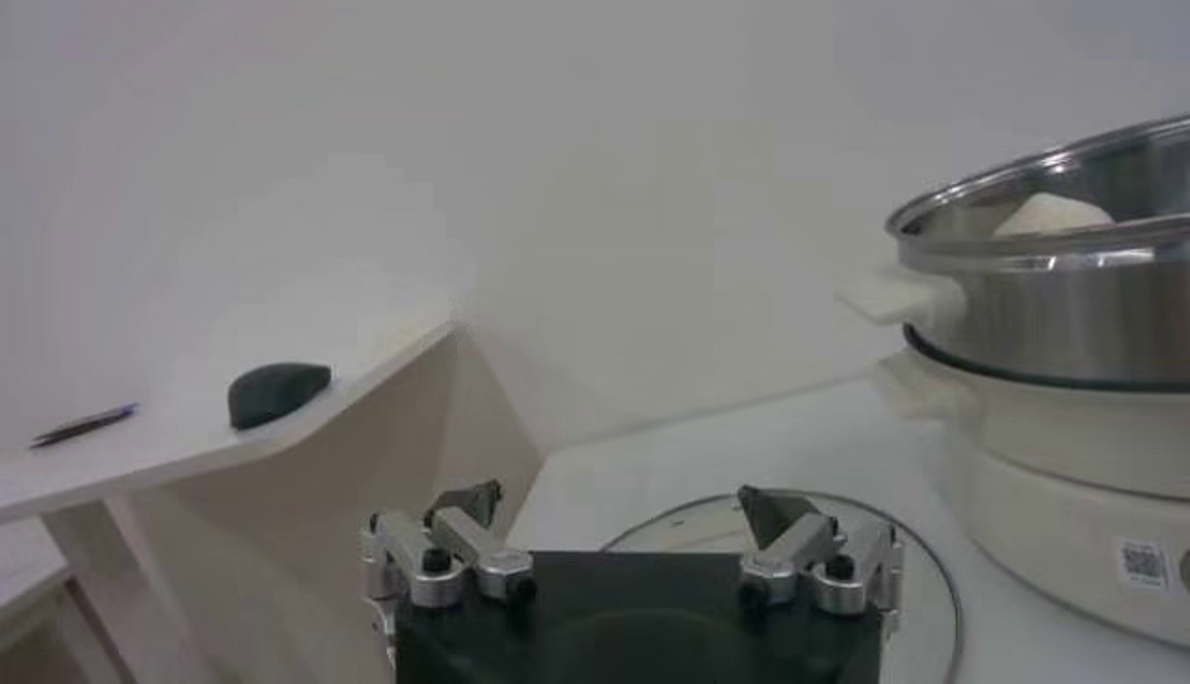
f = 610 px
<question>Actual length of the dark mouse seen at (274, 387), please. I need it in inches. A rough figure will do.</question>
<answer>about 4 in</answer>
